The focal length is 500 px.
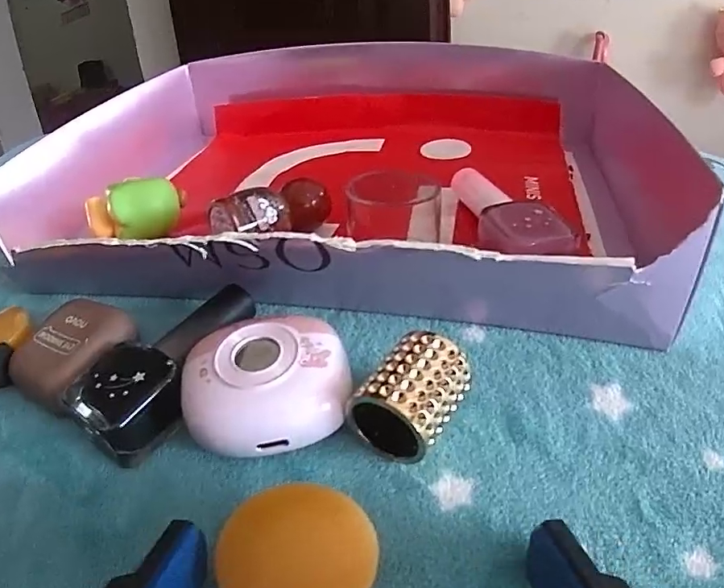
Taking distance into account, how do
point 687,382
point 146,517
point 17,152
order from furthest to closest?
point 17,152
point 687,382
point 146,517

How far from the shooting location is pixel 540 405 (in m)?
0.14

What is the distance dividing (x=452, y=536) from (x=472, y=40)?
1.25 m

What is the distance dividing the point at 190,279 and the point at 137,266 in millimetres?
23

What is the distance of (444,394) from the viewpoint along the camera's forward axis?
127 millimetres

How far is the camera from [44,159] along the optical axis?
0.761 feet

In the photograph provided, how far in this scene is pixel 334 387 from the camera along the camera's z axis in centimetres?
13.2

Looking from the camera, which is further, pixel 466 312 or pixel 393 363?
pixel 466 312

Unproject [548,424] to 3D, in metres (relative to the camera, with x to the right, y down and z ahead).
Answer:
(0.056, 0.037, 0.137)

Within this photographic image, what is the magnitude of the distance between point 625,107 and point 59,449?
0.31 metres

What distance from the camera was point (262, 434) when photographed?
4.89 inches

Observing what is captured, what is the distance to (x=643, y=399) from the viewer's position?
141mm

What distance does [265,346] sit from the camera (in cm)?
13.9

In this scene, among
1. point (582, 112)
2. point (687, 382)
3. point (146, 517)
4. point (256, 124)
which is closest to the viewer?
point (146, 517)

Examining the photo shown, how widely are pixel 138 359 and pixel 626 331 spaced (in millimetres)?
164

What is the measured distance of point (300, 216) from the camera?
0.22m

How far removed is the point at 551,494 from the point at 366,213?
0.12 meters

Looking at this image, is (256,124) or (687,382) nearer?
(687,382)

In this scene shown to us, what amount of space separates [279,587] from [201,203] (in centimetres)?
23.2

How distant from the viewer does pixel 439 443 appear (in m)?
0.14

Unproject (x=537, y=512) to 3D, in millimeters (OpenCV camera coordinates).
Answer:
(47, 55, 114)

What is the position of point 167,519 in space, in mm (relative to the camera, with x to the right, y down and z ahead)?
(-55, 60, 119)
